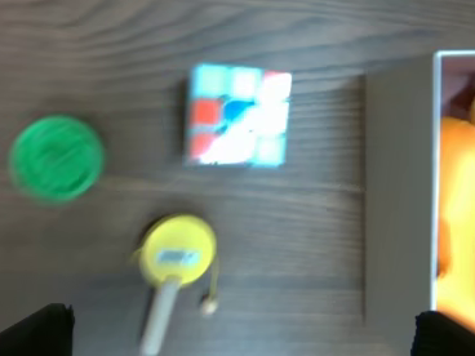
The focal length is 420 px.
right or left: to end up in the horizontal centre of the frame, which way does the green disc move?
Right.
Is the green disc narrow enough to be grasped by fingers that can open only to 10 cm?
Yes.
For grasp planning: is the width of the colour cube at (239, 96) more than 2.7 cm?
Yes.
Imagine sliding the colour cube at (239, 96) to where the green disc at (56, 158) is: how far left/right, up/down and forward/back does it go, by the camera's axes?
11.5 cm to the left / 3.4 cm down / 2.1 cm forward.
